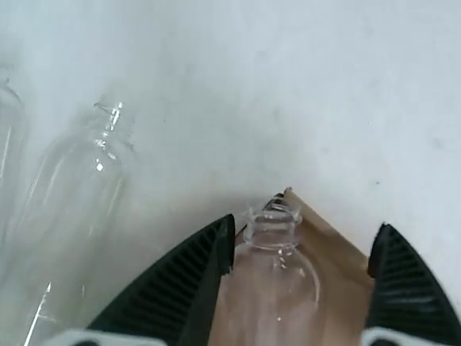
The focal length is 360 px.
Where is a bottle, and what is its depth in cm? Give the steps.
Pixel: (60, 232)
Edge pixels: (22, 210), (103, 241)
Apparent size = √((103 − 22)² + (241 − 210)²) = 87 px
True size ≈ 4.4 cm
Distance = focal length × true size / apparent size = 360 × 4.4 / 87 = 18.2 cm
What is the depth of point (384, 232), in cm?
12.6
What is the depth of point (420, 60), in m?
0.20
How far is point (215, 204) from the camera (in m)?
0.18
